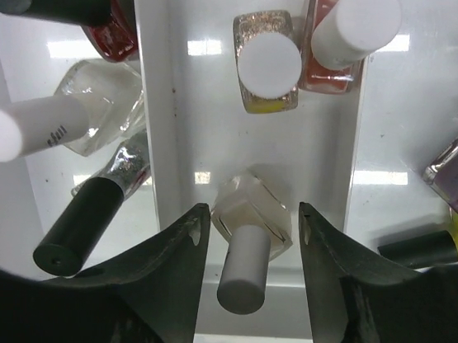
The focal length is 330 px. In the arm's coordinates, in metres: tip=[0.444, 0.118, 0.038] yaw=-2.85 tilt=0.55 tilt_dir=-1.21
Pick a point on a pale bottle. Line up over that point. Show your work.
Pale bottle: at (252, 232)
Going straight down, the gripper lands at: (253, 209)
Gap right in the picture ≈ 0.002 m
Gap up in the picture ≈ 0.000 m
Picture right, in the arm's axes = (cos(yaw), sin(yaw)) = (cos(-2.85), sin(-2.85)) = (-0.958, -0.287)
Picture up, in the arm's axes = (-sin(yaw), cos(yaw)) = (0.287, -0.958)
Move = gap right × picture right + gap up × picture up = 0.002 × (-0.958, -0.287) + 0.000 × (0.287, -0.958) = (-0.002, -0.001) m
New position = tip + move = (0.444, 0.118) + (-0.002, -0.001) = (0.442, 0.117) m
Length of the move = √((-0.002)² + (-0.001)²) = 0.002 m
Lined up to begin with (within 0.02 m)? 0.002 < 0.02, so yes
